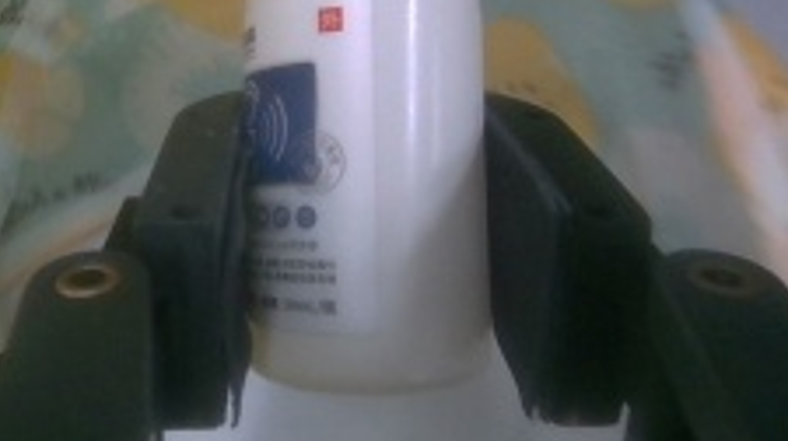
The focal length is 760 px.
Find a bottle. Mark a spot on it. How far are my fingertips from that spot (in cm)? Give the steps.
Where the fingertips would meet: pixel (352, 159), depth: about 11.4 cm
Bottle: pixel (365, 243), depth: about 8.9 cm
Forward = object depth - fingertip depth = 8.9 - 11.4 = -2.5 cm
Right of the fingertips: about 0.0 cm
Down from the fingertips: about 0.8 cm
Straight-line distance = sqrt(forward^2 + right^2 + down^2) = sqrt((-2.5)^2 + 0.0^2 + 0.8^2) = 2.6 cm
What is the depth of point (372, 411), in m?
0.164
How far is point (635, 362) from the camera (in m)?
0.073
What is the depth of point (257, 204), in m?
0.092
